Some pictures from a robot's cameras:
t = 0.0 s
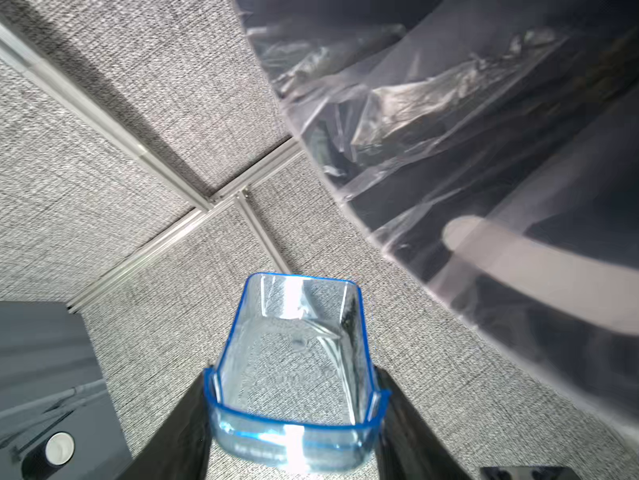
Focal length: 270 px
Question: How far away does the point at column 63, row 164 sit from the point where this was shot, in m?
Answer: Approximately 0.420 m.

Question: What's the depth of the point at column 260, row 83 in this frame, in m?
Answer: Approximately 0.576 m.

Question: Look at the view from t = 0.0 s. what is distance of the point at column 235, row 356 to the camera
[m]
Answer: Approximately 0.108 m.

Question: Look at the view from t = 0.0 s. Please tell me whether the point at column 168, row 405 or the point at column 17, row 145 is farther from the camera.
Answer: The point at column 168, row 405.

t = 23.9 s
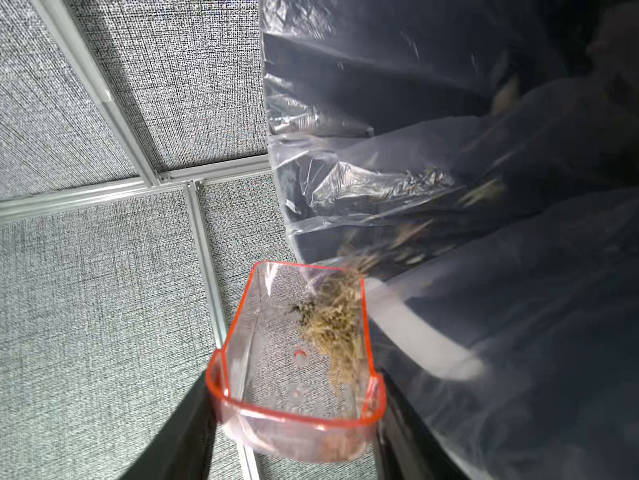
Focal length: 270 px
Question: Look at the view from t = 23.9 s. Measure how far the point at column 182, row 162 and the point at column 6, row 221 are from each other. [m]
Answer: Approximately 0.442 m.

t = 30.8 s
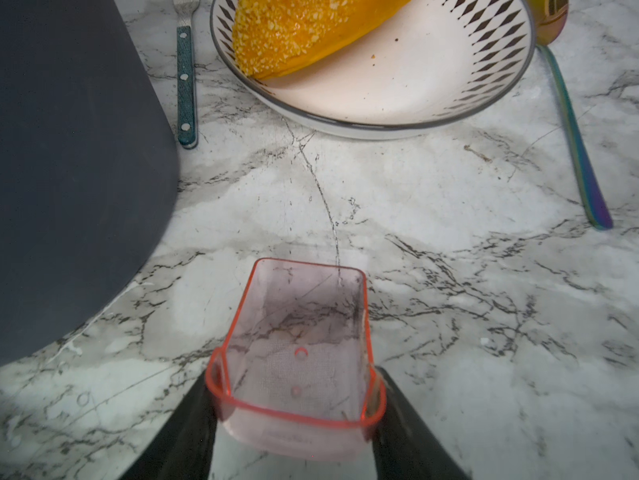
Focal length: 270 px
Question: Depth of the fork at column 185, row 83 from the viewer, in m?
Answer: Approximately 0.187 m.

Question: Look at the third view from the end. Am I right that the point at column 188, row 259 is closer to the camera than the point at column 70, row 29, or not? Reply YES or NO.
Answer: NO.

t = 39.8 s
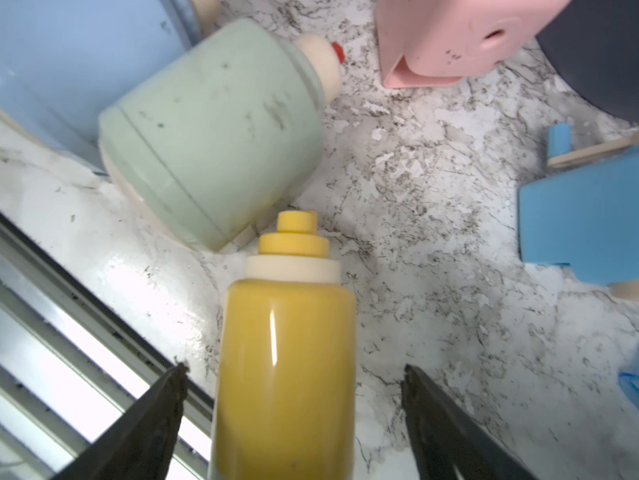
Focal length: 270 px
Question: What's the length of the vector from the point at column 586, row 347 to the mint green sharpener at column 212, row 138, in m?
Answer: Approximately 0.258 m.

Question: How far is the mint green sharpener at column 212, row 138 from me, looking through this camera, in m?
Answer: Approximately 0.072 m.

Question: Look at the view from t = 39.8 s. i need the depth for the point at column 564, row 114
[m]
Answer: Approximately 0.210 m.

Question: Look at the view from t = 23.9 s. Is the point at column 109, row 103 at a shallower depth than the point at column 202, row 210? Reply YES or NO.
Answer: YES.

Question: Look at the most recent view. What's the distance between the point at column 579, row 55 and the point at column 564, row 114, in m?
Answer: Approximately 0.034 m.

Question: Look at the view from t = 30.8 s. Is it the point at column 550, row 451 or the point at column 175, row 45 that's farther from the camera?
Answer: The point at column 175, row 45.

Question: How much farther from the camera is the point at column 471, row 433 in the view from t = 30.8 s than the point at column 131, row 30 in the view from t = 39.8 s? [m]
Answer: 0.048 m.

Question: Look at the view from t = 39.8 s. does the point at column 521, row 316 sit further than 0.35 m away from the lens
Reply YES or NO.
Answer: NO.

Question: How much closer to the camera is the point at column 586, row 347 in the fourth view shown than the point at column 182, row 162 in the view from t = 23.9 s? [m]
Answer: 0.524 m.

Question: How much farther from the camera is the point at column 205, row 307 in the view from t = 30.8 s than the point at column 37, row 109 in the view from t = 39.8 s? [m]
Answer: 0.064 m.

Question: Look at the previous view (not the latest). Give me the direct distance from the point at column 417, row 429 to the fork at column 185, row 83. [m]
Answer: Approximately 0.228 m.

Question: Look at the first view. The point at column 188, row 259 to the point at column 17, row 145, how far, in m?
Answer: Approximately 0.452 m.

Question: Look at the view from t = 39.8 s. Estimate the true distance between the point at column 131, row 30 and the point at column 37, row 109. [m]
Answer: Approximately 0.036 m.

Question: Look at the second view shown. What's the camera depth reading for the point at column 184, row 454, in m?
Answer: Approximately 0.068 m.

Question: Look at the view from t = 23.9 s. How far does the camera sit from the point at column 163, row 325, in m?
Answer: Approximately 0.637 m.

